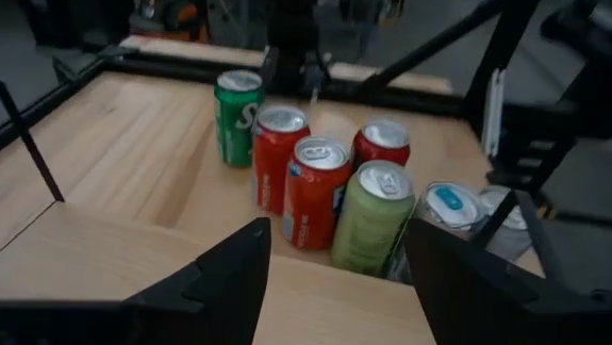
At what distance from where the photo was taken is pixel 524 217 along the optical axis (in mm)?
220

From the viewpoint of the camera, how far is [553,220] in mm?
1722

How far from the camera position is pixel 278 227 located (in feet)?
1.381

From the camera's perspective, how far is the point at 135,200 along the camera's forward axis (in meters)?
0.429

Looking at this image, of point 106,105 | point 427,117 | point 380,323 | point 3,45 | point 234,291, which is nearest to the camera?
point 234,291

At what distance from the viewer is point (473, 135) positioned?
635 mm

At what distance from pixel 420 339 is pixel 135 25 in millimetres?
2342

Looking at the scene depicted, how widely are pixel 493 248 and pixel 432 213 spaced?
72 mm

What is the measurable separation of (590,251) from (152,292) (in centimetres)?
206.1

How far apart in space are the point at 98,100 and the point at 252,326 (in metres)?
0.637

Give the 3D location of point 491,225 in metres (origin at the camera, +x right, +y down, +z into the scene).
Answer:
(0.142, 0.040, 0.260)

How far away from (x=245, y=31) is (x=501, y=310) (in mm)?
2754

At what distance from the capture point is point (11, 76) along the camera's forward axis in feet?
7.163

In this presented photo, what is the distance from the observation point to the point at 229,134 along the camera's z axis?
457mm

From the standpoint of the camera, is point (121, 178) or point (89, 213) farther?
point (121, 178)

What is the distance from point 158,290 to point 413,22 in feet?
12.656

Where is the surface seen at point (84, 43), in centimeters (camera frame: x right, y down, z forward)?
(-167.6, -97.9, 261.3)

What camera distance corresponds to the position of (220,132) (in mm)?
466

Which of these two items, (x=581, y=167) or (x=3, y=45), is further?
(x=3, y=45)

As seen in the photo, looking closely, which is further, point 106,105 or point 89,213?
point 106,105

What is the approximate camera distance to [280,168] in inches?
15.28

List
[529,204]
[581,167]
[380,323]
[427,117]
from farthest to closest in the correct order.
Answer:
[581,167] → [427,117] → [380,323] → [529,204]

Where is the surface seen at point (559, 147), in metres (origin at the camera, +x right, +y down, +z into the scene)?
(0.519, -0.051, 0.693)
